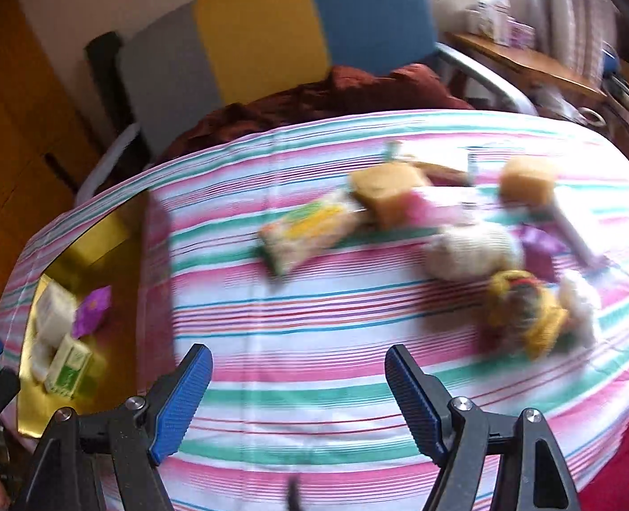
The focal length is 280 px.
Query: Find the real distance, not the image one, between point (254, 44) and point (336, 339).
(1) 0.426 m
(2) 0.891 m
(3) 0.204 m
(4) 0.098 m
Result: (2)
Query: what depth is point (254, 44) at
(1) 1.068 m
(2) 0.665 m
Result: (2)
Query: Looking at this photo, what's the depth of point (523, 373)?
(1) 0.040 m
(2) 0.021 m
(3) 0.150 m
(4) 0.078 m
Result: (3)
